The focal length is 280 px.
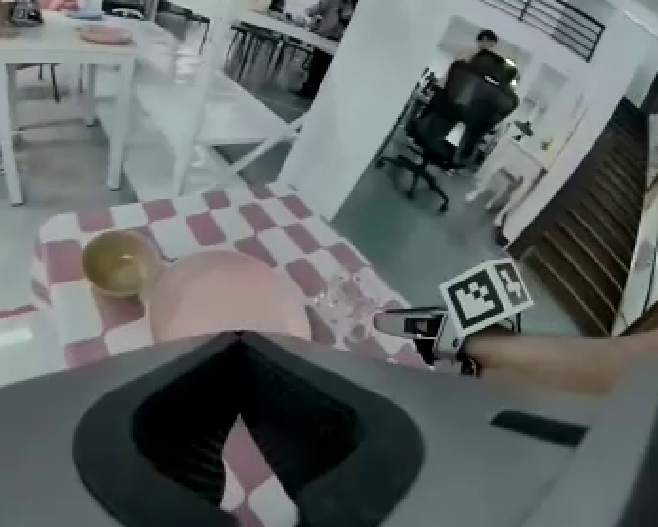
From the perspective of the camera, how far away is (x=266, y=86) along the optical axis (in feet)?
9.422

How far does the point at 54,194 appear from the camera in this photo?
0.922 meters

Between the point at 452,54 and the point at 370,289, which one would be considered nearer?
the point at 370,289

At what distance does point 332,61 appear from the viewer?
2.702ft

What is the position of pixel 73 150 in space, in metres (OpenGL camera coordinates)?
(-1.443, 0.601, -1.109)

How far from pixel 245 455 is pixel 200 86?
0.790 metres

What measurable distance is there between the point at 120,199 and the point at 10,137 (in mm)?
613

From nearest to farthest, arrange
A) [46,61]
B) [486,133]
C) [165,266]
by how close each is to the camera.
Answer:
[165,266], [46,61], [486,133]

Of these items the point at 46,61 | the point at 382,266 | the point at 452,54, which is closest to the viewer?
the point at 46,61

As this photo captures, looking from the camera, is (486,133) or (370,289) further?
(486,133)

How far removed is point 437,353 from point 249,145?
5.686 feet

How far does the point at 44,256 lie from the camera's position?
29.8cm

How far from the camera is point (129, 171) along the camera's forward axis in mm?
1084

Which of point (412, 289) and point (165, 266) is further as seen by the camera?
point (412, 289)

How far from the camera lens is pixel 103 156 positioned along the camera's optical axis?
4.006 feet

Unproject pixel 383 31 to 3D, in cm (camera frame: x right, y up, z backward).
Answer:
(21.5, 67.4, -71.3)

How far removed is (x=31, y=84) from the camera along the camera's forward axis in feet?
3.756

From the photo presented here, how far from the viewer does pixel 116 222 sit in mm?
408

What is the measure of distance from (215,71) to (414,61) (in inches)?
26.17

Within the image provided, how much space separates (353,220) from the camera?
1.680m

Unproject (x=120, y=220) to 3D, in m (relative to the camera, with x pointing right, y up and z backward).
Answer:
(-0.365, 0.063, -0.414)

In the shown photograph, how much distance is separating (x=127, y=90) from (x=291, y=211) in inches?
35.47

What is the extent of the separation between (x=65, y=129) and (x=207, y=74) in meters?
1.493
